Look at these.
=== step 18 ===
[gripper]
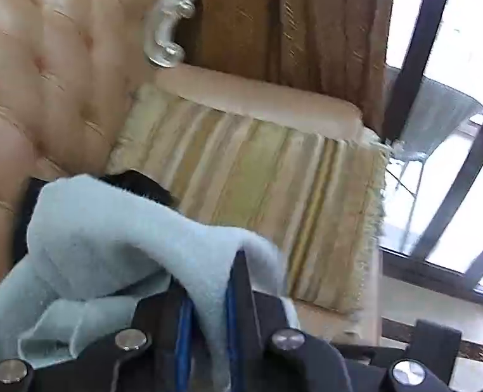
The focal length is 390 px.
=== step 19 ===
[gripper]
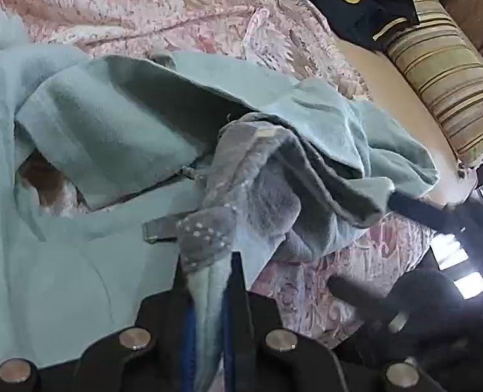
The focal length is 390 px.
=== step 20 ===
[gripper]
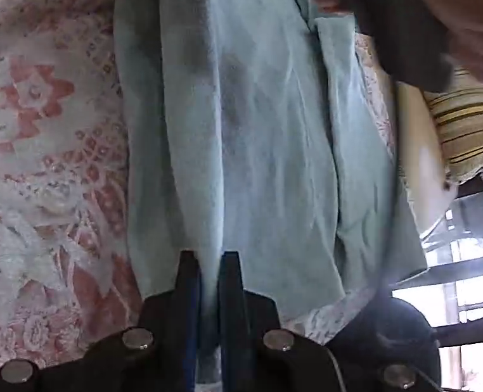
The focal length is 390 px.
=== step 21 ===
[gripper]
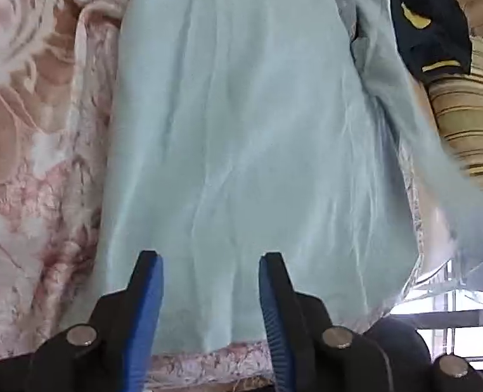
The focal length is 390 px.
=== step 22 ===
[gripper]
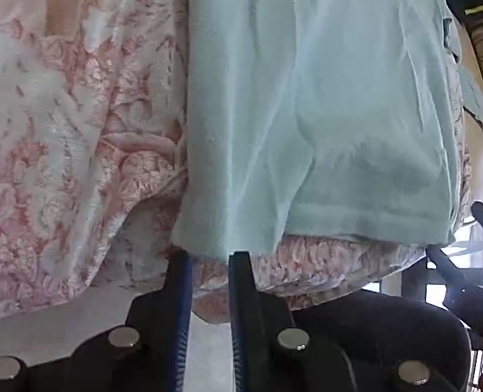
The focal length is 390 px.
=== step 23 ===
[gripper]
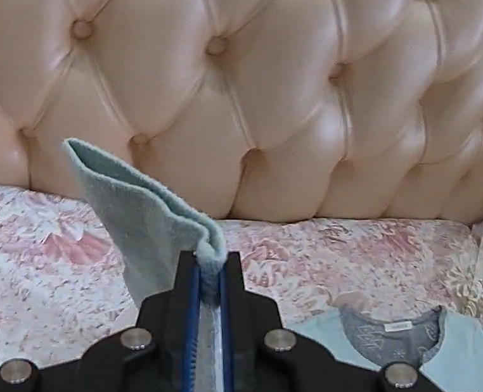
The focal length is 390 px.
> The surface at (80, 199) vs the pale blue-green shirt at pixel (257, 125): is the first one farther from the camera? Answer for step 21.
no
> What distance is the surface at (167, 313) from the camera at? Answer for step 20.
0.094 m
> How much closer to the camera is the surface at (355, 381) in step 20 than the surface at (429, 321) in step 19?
0.106 m
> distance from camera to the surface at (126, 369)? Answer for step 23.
0.070 m
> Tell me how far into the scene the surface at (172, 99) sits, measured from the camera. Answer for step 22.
0.159 m
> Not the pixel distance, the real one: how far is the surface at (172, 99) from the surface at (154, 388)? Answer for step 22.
0.119 m
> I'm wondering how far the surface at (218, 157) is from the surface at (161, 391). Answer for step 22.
0.099 m
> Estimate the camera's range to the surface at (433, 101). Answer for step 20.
0.740 m
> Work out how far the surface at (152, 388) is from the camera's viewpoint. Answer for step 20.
0.071 m
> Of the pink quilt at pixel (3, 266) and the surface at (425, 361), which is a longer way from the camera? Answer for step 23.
the surface at (425, 361)
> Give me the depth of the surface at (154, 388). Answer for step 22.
0.070 m
